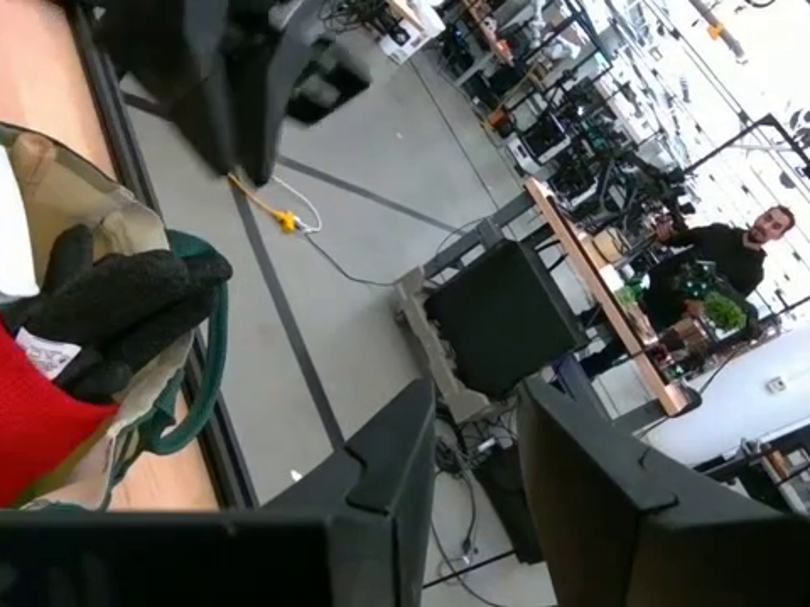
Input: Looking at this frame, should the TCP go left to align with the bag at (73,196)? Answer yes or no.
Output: yes
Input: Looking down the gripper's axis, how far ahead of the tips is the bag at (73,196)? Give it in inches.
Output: roughly 6.9 in
